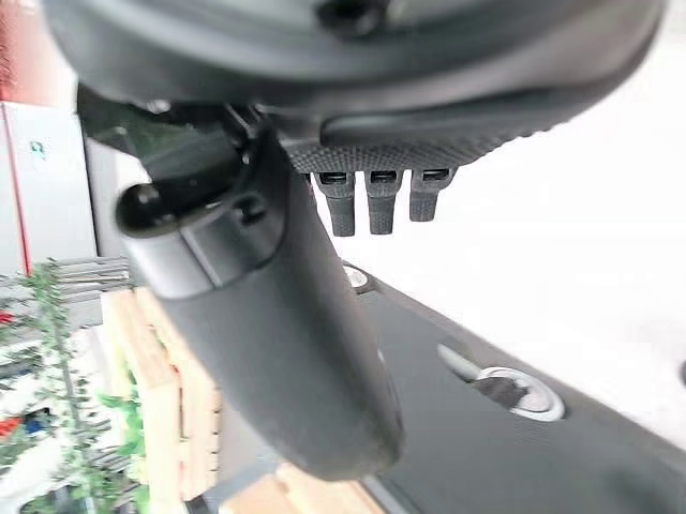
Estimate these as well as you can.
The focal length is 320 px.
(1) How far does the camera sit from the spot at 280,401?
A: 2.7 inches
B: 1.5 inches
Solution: A
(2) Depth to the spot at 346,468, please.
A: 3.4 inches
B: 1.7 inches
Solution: A
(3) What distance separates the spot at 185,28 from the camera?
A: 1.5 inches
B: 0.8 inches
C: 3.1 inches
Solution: A
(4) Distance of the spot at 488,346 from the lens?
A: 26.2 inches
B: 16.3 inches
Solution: A
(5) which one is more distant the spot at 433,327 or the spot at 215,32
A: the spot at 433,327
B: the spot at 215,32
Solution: A
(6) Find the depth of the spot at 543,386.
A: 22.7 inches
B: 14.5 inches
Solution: A
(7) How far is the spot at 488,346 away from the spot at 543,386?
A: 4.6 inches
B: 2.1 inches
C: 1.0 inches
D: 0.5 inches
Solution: A
